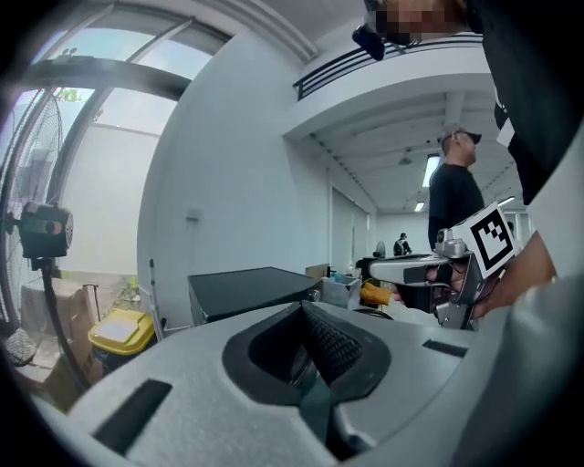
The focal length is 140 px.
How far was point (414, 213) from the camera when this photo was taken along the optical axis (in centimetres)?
408.4

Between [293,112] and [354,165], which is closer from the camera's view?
[293,112]

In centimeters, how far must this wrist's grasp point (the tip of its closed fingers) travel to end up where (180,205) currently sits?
111.4

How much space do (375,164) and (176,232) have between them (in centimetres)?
318.2

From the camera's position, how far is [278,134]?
4.814 ft

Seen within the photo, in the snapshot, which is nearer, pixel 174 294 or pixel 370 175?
pixel 174 294

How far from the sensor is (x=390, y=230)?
4.659m

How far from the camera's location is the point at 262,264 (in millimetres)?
1345

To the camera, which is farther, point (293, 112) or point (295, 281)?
point (293, 112)

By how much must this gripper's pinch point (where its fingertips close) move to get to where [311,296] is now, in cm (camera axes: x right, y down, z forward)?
(8.2, 26.2, 54.5)

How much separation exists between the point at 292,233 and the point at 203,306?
4.424ft

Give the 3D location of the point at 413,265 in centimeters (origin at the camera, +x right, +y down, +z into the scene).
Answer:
(13.2, 3.5, 12.2)

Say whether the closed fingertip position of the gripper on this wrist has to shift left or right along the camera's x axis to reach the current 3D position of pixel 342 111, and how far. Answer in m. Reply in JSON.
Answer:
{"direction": "right", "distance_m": 0.481}

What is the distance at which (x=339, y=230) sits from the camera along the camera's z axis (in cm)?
296.3

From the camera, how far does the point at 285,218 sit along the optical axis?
158.0cm

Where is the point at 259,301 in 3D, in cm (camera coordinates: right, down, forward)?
(-12.4, 24.4, 46.4)

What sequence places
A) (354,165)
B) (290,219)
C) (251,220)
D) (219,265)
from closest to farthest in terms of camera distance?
(219,265)
(251,220)
(290,219)
(354,165)

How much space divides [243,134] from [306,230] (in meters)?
1.359

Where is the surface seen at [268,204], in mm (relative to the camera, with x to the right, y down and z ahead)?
(-261, -311, 1405)

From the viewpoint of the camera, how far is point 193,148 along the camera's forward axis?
835 millimetres

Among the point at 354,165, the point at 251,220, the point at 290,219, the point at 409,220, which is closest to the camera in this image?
the point at 251,220

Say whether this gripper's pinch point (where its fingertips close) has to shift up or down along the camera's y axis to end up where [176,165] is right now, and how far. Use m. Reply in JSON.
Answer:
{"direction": "up", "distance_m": 0.558}

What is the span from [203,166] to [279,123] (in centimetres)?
116.7

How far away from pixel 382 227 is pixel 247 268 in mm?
5372

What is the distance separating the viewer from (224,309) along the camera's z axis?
1.234ft

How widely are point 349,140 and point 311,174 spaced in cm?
81.0

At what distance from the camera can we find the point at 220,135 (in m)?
0.977
